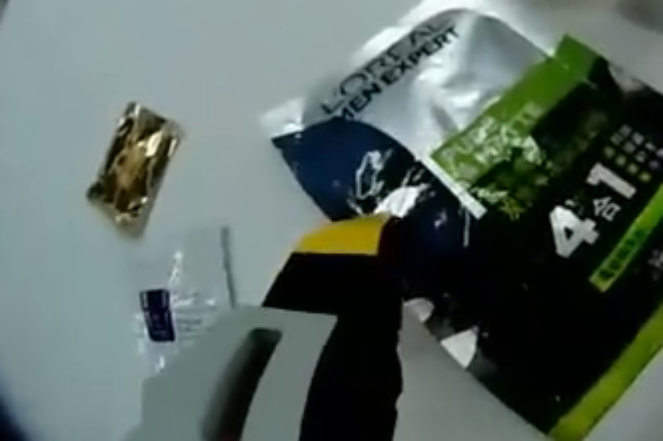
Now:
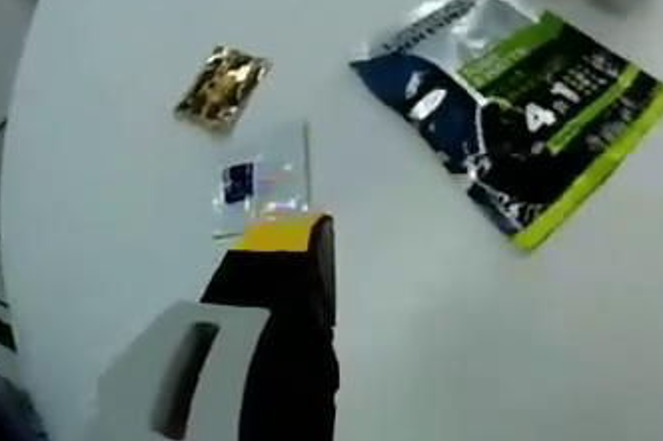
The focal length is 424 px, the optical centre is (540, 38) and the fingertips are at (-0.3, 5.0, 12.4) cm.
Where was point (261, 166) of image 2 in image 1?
[177, 297]
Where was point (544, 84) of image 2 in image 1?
[575, 169]
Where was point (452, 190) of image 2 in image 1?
[444, 362]
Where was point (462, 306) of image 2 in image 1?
out of view
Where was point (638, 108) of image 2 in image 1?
out of view
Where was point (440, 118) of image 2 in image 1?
[410, 238]
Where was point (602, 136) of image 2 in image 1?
out of view
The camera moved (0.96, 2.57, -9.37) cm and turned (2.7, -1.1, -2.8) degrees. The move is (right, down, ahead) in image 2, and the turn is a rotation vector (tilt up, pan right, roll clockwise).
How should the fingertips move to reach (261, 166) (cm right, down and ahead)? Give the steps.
In image 1: (177, 297)
Lens distortion: too large to triangulate
Depth by eye ≈ 18.5 cm
Right of the camera ≈ -15.1 cm
Down from the camera ≈ 6.9 cm
From the fingertips = (right, down, depth) − fingertips = (-15.1, 6.9, 18.5) − (-0.3, 5.0, 12.4) = (-14.8, 1.9, 6.1) cm
Would closing now pinch that exact spot? no
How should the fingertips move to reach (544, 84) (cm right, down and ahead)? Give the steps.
In image 1: (575, 169)
Lens distortion: small
Without the rotation = (575, 169) rotated by (-2.7, 1.1, 2.8) degrees = (577, 193)
Parallax in y = 193 − 84 = 109 px
Pixels from centre = 193 − 38 = 155 px
Depth = (focal length × move down − pixels from centre × move ahead) / parallax = (424 × 2.57 − 155 × (-9.37)) / 109 = (1089.68 − (-1452.35)) / 109 = 2542.03 / 109 = 23.3 cm
Right of the camera = (x − centre x) × depth / focal length = (544 − 540) × 23.3 / 424 = 0.2 cm
Down from the camera = (y − centre y) × depth / focal length = (84 − 38) × 23.3 / 424 = 2.5 cm
From the fingertips = (right, down, depth) − fingertips = (0.2, 2.5, 23.3) − (-0.3, 5.0, 12.4) = (0.5, -2.5, 10.9) cm
Would closing now pinch that exact spot? no
